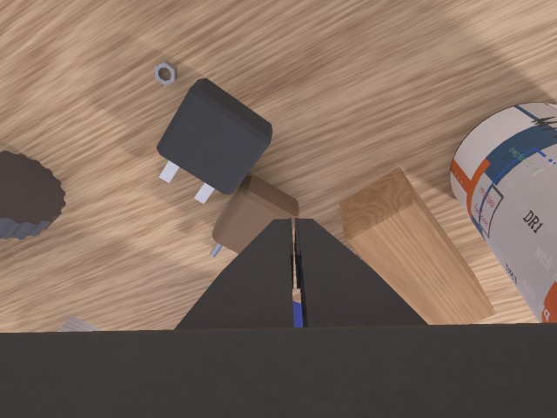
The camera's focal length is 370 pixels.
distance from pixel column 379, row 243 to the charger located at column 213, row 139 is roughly 9.8 centimetres
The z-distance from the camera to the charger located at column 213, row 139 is 17.8 centimetres.
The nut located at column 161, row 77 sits 18.4 centimetres from the camera.
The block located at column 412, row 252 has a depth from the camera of 19.2 centimetres.
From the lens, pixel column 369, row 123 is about 19.4 centimetres away.
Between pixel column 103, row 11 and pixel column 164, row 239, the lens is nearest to pixel column 103, row 11.
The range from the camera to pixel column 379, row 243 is 19.0 centimetres.
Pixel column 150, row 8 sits 17.1 centimetres from the camera.
